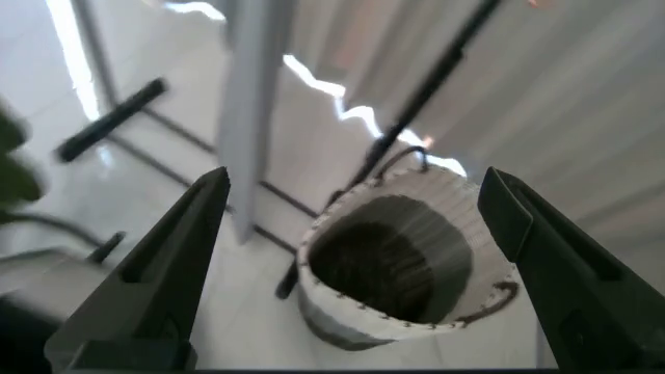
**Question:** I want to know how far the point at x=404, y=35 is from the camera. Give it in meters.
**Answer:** 1.080m, roughly.

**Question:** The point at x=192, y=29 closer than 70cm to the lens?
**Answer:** no

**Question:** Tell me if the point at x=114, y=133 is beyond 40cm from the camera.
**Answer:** yes

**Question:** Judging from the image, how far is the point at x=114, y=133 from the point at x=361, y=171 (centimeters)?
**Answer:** Looks like 79.2cm.

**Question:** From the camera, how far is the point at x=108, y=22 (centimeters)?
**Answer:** I'd estimate 121.3cm.

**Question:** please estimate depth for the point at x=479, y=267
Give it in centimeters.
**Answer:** I'd estimate 80.6cm.

